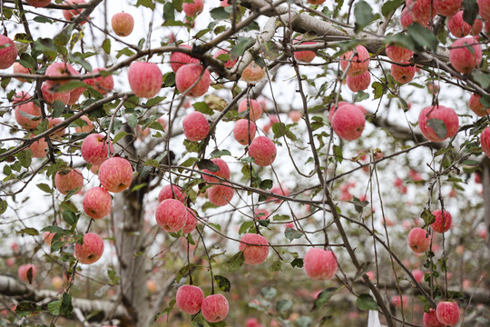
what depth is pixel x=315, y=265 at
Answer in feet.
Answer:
4.0
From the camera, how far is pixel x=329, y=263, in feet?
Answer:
4.0
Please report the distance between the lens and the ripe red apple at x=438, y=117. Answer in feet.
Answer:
4.0
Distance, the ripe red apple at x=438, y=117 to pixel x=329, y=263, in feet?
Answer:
1.2
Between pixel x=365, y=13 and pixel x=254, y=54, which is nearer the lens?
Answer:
pixel x=365, y=13
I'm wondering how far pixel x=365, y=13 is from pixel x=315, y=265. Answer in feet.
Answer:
1.7
